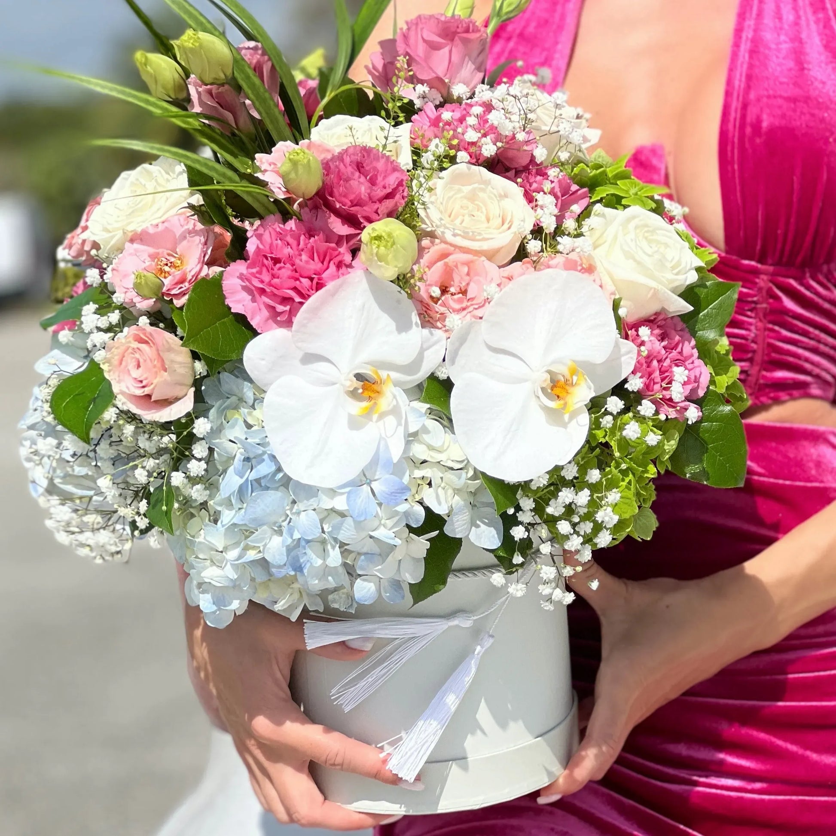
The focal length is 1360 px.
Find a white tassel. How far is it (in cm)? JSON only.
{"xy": [434, 718], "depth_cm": 75.5}
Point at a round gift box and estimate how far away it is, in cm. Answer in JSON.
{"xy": [489, 714], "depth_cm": 77.8}
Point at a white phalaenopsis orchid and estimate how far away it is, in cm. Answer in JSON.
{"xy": [343, 378], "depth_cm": 68.8}
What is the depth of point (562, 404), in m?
0.693
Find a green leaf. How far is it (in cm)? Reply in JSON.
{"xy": [200, 166], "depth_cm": 69.1}
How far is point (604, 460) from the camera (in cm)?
72.1
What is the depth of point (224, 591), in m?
0.725
